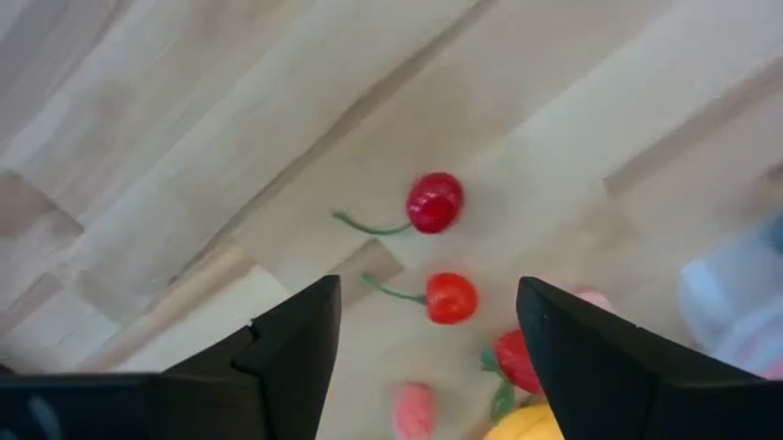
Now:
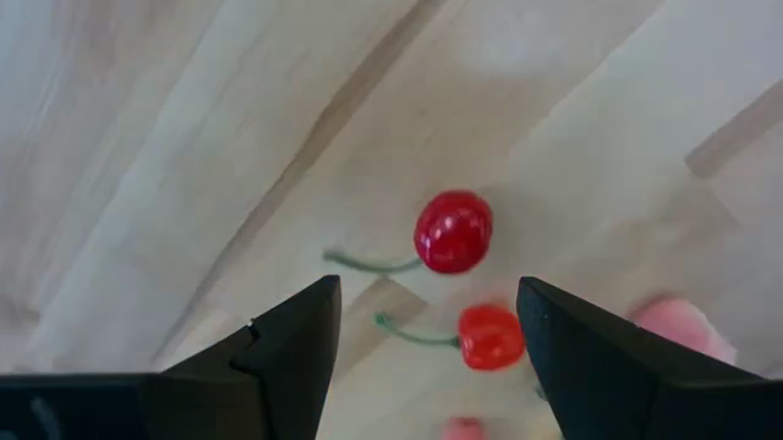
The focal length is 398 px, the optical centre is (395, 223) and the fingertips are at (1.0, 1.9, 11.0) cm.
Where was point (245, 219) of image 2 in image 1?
[277, 175]
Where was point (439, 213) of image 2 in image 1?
[426, 188]
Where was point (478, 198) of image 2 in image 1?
[457, 181]
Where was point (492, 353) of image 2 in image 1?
[450, 310]
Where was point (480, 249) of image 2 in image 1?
[453, 218]
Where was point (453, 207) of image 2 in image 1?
[438, 184]
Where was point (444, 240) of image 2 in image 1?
[427, 208]
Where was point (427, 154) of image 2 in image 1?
[423, 145]
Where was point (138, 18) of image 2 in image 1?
[241, 15]
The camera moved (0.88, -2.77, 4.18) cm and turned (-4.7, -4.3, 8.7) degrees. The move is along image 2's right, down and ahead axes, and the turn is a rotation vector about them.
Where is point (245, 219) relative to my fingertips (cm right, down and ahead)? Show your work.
In image 1: (277, 175)
Lens distortion: small
Corrected for the turn = (277, 175) rotated by (4.7, 4.3, -8.7) degrees = (299, 159)
Shift in y = 159 - 219 = -60 px
Pixels from centre = 159 - 223 = -64 px
Depth = (focal length × move down - pixels from centre × move ahead) / shift = (398 × (-2.77) - (-64) × 4.18) / (-60) = (-1102.46 - (-267.52)) / (-60) = -834.94 / (-60) = 13.9 cm
Right of the camera = (x - centre x) × depth / focal length = (245 - 395) × 13.9 / 398 = -5.2 cm
Down from the camera = (y - centre y) × depth / focal length = (219 - 223) × 13.9 / 398 = -0.1 cm
From the fingertips = (right, down, depth) - fingertips = (-5.2, -0.1, 13.9) - (1.0, 1.9, 11.0) = (-6.2, -2.0, 2.9) cm
Would the fingertips close on that exact spot? no
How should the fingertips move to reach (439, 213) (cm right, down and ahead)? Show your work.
In image 1: (426, 188)
Lens distortion: small
Corrected for the turn = (426, 188) rotated by (4.7, 4.3, -8.7) degrees = (448, 148)
Shift in y = 148 - 213 = -65 px
Pixels from centre = 148 - 223 = -75 px
Depth = (focal length × move down - pixels from centre × move ahead) / shift = (398 × (-2.77) - (-75) × 4.18) / (-65) = (-1102.46 - (-313.5)) / (-65) = -788.96 / (-65) = 12.1 cm
Right of the camera = (x - centre x) × depth / focal length = (439 - 395) × 12.1 / 398 = 1.3 cm
Down from the camera = (y - centre y) × depth / focal length = (213 - 223) × 12.1 / 398 = -0.3 cm
From the fingertips = (right, down, depth) - fingertips = (1.3, -0.3, 12.1) - (1.0, 1.9, 11.0) = (0.3, -2.2, 1.1) cm
Would the fingertips close on that exact spot? no
